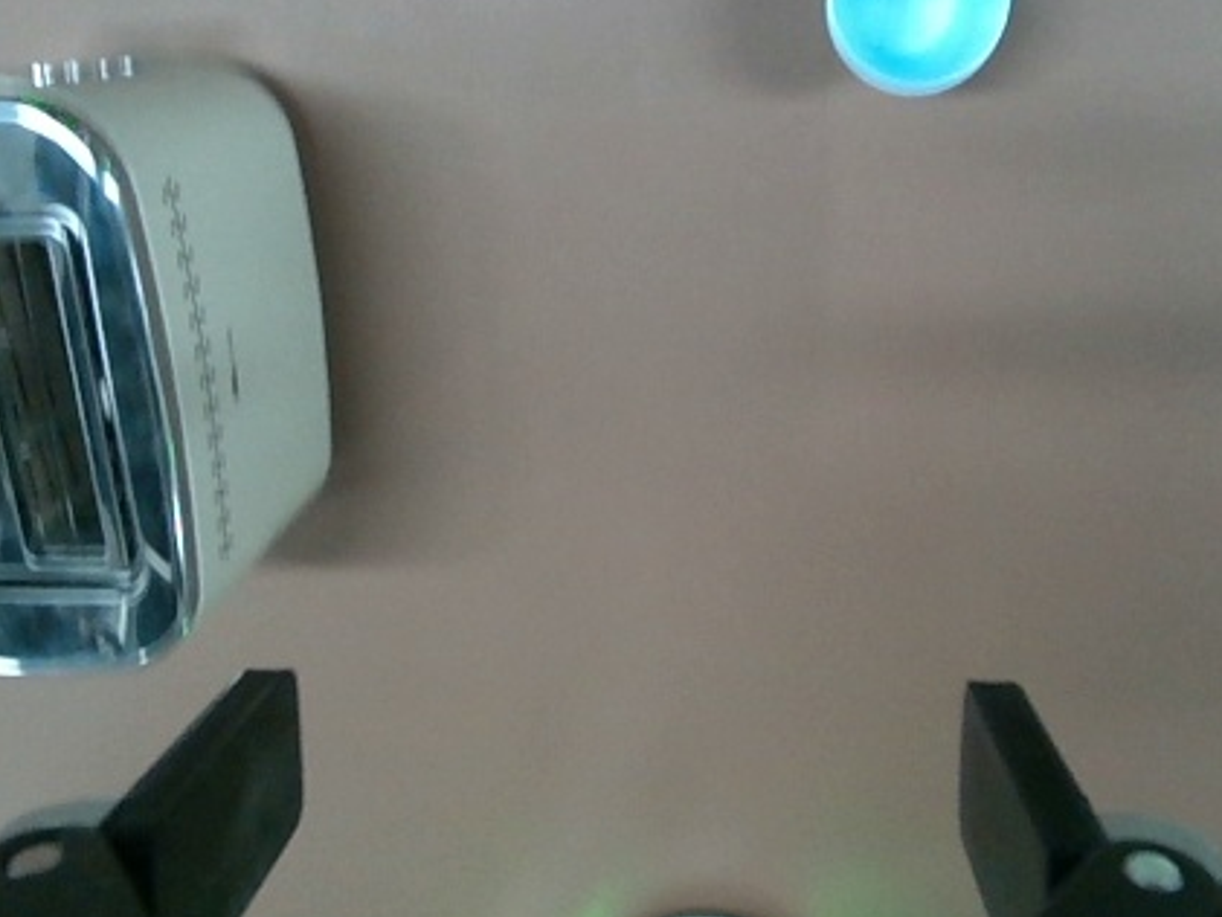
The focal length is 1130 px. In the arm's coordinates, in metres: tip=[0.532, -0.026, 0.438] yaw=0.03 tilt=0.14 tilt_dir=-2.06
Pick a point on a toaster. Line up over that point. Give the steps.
Toaster: at (97, 216)
Going straight down, the gripper lands at: (742, 259)
Offset right in the image ≈ -0.238 m
Offset up in the image ≈ 0.049 m
Image right, in the arm's axes = (cos(yaw), sin(yaw)) = (cos(0.03), sin(0.03)) = (1.000, 0.030)
Image up, in the arm's axes = (-sin(yaw), cos(yaw)) = (-0.030, 1.000)
Move = offset right × image right + offset up × image up = -0.238 × (1.000, 0.030) + 0.049 × (-0.030, 1.000) = (-0.239, 0.042) m
New position = tip + move = (0.532, -0.026) + (-0.239, 0.042) = (0.293, 0.016) m
Distance to move = √((-0.239)² + 0.042²) = 0.243 m
Already lined up (within 0.02 m)? 0.243 ≥ 0.02, so no
